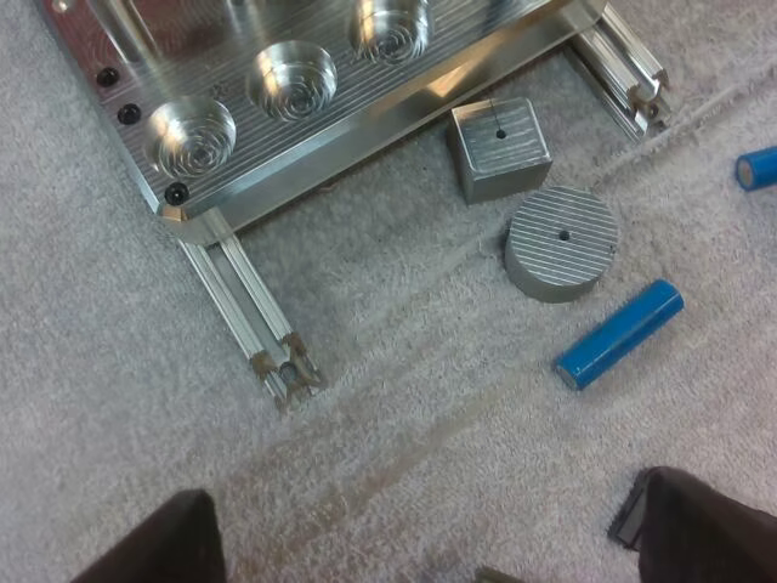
Question: Which half of the photo should I crop off to remove the round metal disc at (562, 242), right or left?
Answer: right

Question: If you crop this photo from the bottom edge upward, is the round metal disc the last of the two to be cut away, compared with the small square metal block at (498, 145)?
Answer: no

